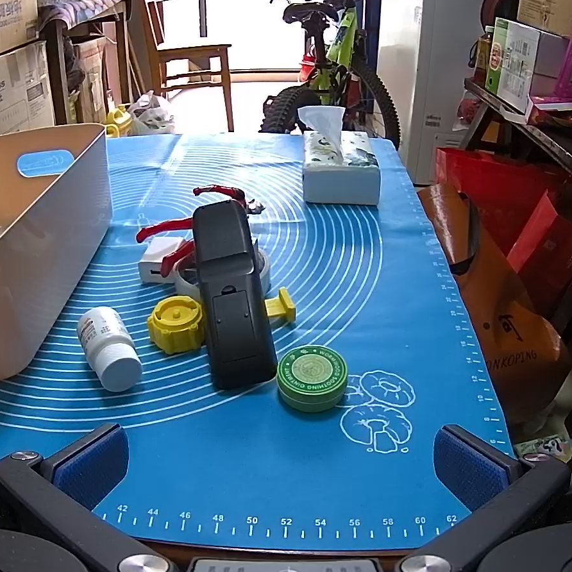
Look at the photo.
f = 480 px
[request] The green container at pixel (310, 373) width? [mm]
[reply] 48
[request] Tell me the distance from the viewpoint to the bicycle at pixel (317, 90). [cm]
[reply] 104.7
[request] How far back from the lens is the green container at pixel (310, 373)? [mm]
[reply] 331
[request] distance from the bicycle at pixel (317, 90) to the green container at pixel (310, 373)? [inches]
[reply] 36.3
